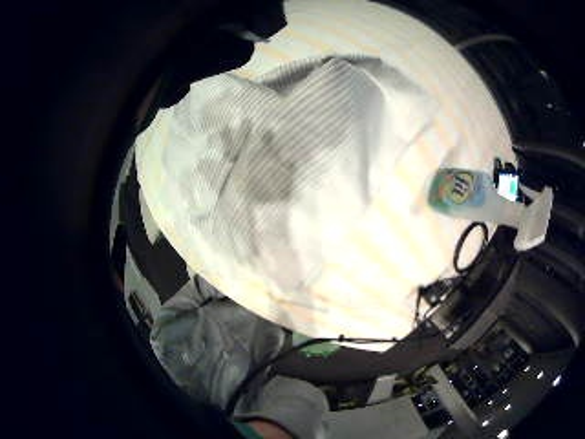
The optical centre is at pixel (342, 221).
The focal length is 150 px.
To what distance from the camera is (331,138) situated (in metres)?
0.18

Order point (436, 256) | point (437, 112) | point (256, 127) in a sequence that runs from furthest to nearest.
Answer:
point (436, 256), point (437, 112), point (256, 127)

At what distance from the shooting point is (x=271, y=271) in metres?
0.22

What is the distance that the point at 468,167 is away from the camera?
0.790 feet

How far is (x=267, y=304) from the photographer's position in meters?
0.26

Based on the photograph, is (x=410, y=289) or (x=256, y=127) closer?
(x=256, y=127)

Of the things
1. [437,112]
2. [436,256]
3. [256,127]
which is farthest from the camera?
[436,256]

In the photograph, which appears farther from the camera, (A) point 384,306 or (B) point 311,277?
(A) point 384,306

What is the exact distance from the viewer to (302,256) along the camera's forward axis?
0.22 m

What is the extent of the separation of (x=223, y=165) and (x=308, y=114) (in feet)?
0.46

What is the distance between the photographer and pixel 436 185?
0.23 m

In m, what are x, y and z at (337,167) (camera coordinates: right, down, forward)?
(-0.007, -0.072, 0.193)

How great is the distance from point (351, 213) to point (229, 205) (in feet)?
0.60

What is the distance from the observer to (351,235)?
239mm

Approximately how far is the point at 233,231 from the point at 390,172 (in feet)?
0.85

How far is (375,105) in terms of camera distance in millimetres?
172

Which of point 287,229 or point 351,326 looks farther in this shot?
point 351,326

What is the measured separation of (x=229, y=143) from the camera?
0.16 m

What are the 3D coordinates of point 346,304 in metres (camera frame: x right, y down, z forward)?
(0.008, 0.177, 0.287)

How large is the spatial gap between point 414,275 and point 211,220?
40.4 centimetres

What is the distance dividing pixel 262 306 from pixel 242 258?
5.16 inches

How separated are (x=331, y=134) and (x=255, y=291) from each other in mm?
308

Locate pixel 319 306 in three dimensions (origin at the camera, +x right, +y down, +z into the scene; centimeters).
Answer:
(-5.0, 17.7, 27.8)
